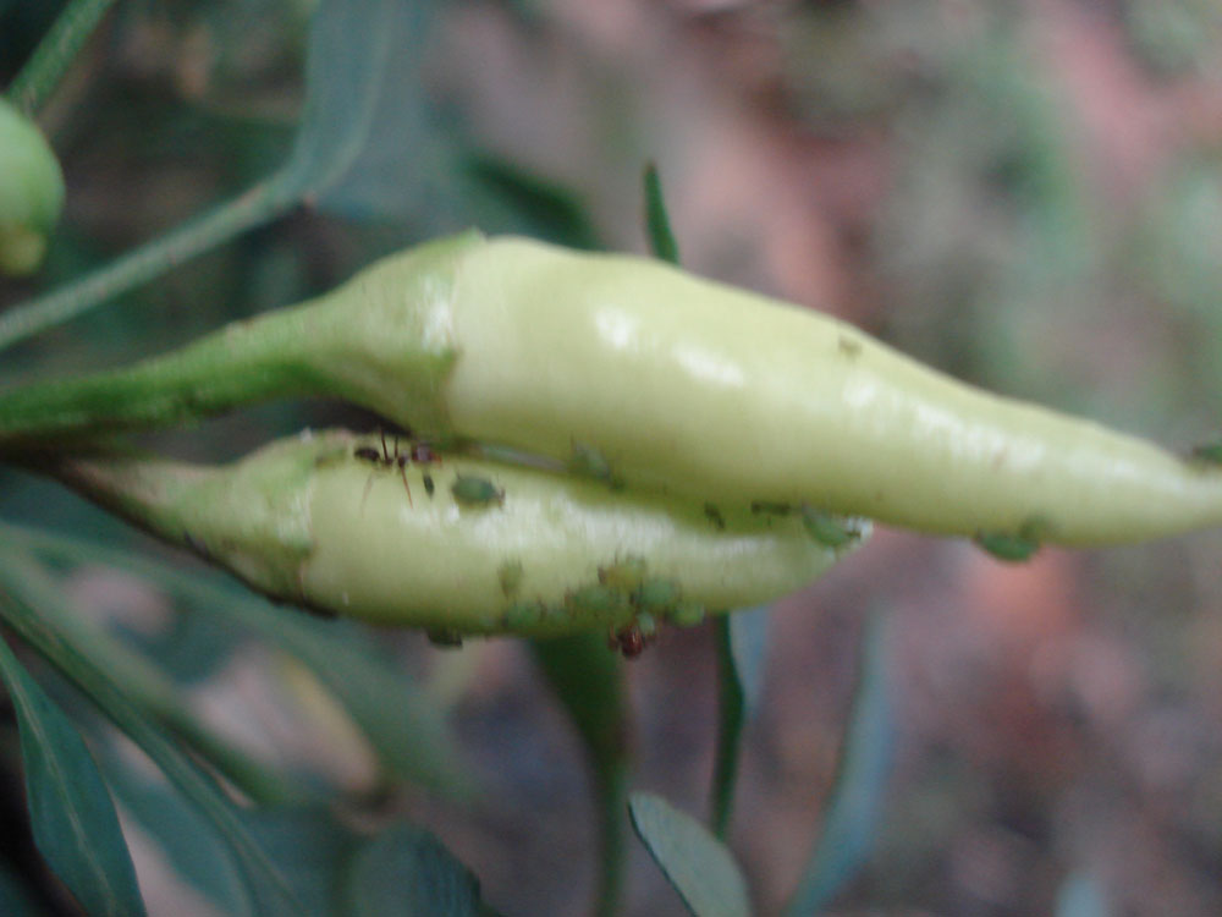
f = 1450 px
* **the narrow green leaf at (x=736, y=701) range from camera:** 7 cm.
